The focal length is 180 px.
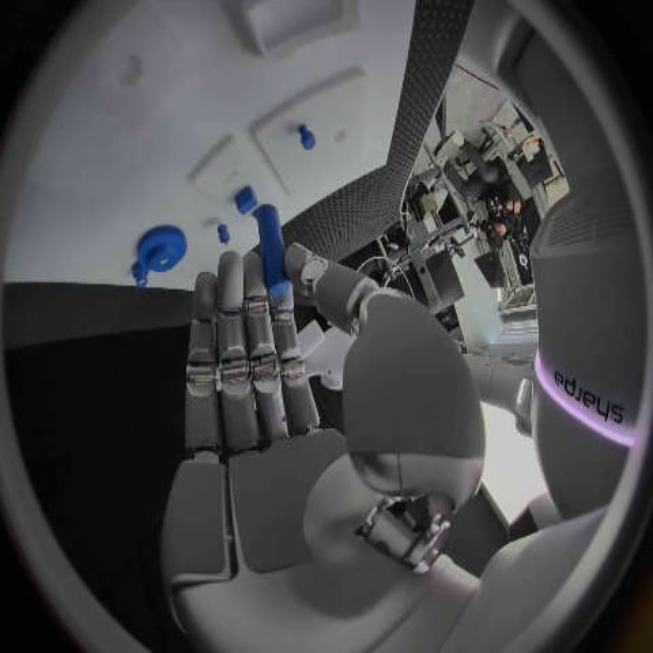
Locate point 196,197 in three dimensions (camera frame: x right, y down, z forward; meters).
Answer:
(-0.130, -0.105, 0.144)

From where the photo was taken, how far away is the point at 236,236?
0.793 feet

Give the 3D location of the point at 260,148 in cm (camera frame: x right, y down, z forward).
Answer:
(-5.9, -13.6, 13.9)

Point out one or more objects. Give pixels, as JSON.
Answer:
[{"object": "blue peg", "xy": [271, 245]}]

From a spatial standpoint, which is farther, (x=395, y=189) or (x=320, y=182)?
(x=395, y=189)

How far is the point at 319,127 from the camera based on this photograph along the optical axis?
0.468ft

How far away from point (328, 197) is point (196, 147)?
219 mm

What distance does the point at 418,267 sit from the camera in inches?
43.83

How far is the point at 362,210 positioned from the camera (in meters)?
0.383

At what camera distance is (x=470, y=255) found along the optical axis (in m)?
2.287

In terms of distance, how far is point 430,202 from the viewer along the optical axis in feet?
3.625

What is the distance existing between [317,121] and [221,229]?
144mm

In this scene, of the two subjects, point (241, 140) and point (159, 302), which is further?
point (159, 302)

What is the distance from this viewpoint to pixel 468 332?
102.94 inches

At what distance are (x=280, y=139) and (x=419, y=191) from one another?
1348 mm

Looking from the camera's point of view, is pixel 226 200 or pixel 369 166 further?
pixel 369 166

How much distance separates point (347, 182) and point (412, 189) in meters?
1.121

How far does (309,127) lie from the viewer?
13.9cm
